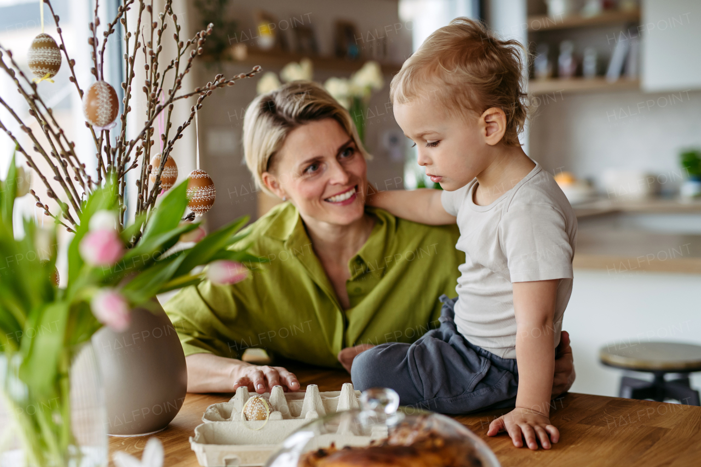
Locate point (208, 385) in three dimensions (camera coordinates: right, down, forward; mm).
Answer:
(-269, 288, 1208)

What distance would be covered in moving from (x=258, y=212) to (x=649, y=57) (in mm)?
2592

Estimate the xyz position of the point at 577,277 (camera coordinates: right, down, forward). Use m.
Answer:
(0.98, 0.19, 2.74)

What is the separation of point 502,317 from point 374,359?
232 millimetres

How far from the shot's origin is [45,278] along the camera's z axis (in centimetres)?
67

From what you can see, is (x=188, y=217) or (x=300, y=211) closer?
(x=188, y=217)

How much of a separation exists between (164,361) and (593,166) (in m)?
4.45

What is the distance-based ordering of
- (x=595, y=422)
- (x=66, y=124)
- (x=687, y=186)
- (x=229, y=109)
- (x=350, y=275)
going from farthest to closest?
(x=687, y=186) > (x=229, y=109) > (x=66, y=124) > (x=350, y=275) > (x=595, y=422)

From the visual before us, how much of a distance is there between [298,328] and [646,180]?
147 inches

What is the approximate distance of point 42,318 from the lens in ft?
2.08

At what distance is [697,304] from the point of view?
2.46 meters

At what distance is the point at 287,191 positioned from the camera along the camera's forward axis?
156 centimetres

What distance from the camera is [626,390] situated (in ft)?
7.59

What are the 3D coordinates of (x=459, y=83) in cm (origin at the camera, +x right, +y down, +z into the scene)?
(19, -26, 110)

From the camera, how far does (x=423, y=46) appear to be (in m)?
1.15

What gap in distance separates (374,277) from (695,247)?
175cm

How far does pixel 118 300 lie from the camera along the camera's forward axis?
1.85 feet

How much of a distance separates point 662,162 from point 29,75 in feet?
13.2

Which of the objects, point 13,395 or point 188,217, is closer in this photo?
point 13,395

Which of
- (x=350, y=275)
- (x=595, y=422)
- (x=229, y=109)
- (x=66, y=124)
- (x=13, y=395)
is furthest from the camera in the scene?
(x=229, y=109)

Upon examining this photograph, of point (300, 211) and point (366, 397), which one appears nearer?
point (366, 397)

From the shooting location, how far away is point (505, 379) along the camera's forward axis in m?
1.08

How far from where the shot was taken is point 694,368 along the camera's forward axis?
6.55 feet
